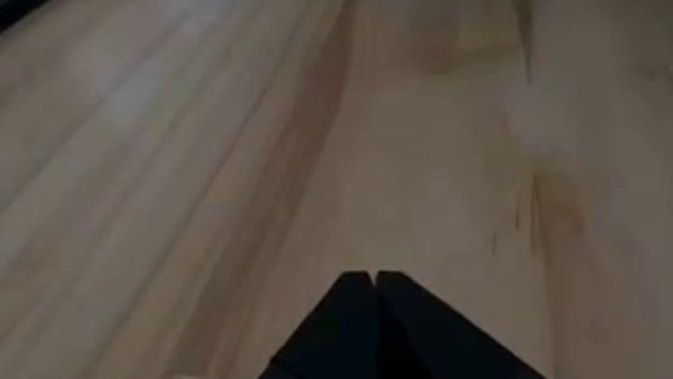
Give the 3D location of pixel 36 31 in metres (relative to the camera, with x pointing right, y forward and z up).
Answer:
(-0.234, 0.545, 0.123)

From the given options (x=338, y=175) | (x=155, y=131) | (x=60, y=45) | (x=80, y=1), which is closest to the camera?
(x=338, y=175)

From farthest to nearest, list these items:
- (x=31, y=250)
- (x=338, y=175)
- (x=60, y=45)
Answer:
(x=60, y=45) → (x=338, y=175) → (x=31, y=250)

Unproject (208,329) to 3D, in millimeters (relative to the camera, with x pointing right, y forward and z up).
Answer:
(-51, 283, -56)

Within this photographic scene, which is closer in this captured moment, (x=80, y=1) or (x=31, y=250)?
(x=31, y=250)

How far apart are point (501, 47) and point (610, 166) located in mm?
158

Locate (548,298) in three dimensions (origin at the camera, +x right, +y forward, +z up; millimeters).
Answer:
(87, 298, -45)

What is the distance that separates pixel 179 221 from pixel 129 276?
0.043 m

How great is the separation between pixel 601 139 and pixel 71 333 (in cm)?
29.4

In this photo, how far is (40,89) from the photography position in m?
0.461

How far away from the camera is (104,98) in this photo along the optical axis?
0.451 meters

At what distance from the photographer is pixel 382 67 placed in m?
0.486

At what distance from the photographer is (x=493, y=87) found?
460 mm

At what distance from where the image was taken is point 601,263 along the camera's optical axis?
31.7cm

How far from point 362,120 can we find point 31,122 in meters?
0.199

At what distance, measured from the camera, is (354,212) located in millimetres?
348

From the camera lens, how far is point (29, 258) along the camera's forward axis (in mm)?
319

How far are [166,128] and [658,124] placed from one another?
28.6cm

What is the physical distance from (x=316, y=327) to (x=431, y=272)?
0.764 ft

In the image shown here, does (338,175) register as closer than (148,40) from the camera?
Yes

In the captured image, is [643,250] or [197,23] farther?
[197,23]

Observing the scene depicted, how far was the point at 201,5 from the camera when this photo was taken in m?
0.589

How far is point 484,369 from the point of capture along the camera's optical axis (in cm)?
7.4
